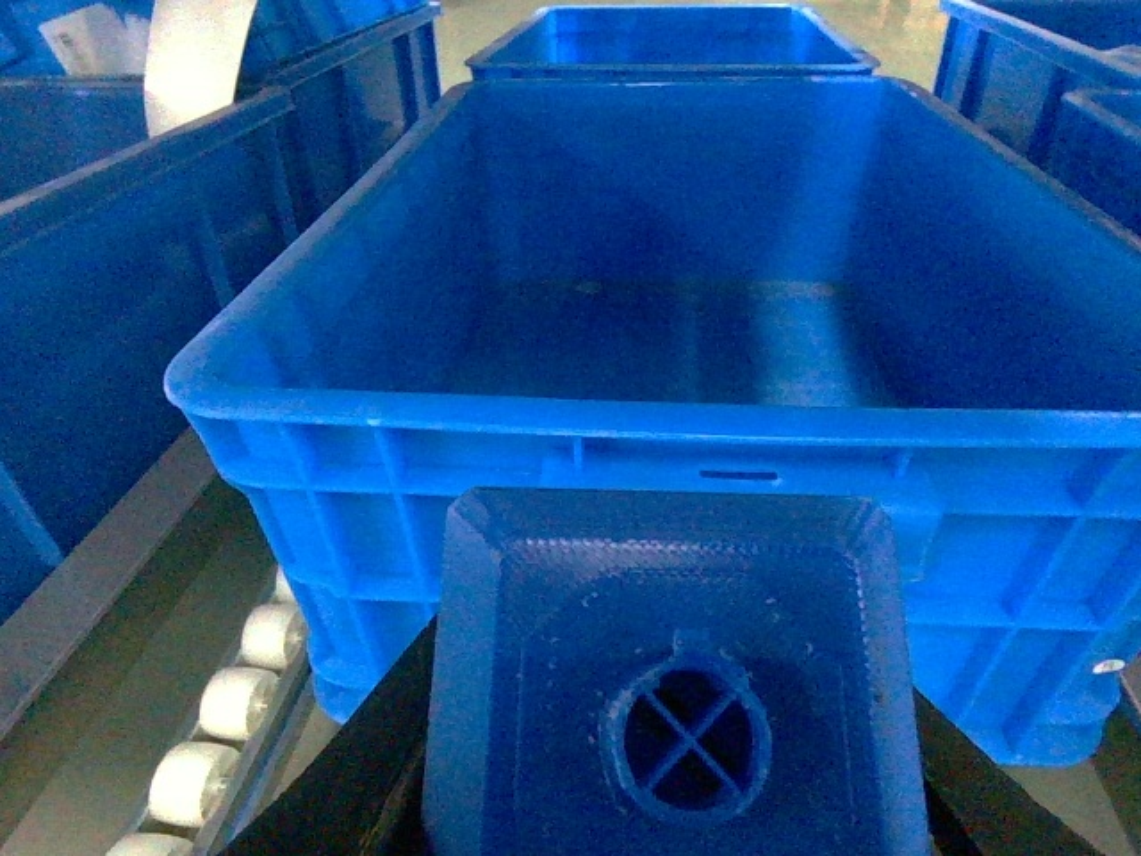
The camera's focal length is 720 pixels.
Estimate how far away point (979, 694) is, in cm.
24.7
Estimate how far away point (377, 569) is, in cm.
23.0
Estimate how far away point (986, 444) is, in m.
0.172
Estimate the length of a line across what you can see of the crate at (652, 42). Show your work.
Real size ~ 32.1 cm
Endpoints: (492, 42), (851, 42)
Size in pixels = 851 - 492 = 359 px
